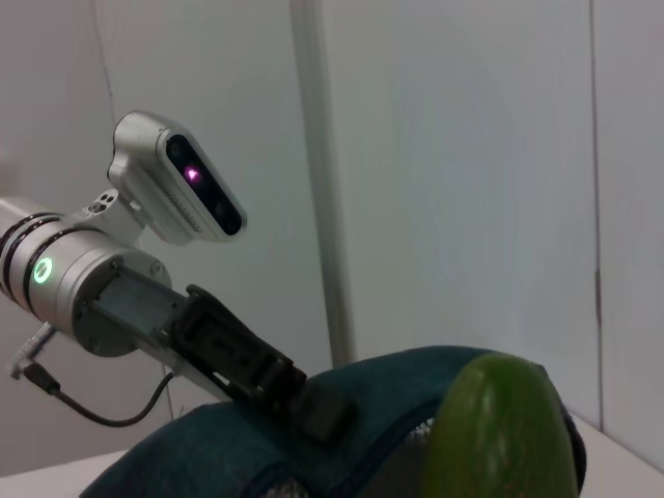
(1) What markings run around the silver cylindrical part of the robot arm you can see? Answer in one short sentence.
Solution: Dark bands run around it.
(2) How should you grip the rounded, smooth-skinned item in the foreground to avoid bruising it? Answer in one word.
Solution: Gently
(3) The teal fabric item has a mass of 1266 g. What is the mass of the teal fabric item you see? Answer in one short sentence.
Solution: Its mass is 1266 g.
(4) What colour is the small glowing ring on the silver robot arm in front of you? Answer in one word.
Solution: Green
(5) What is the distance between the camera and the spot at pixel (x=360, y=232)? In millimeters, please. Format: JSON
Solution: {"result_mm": 1027}
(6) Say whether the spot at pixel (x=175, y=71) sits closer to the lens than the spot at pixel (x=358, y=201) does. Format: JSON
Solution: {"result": false}
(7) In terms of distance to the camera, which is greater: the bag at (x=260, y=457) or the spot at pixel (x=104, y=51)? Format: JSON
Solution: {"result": "spot at pixel (x=104, y=51)"}
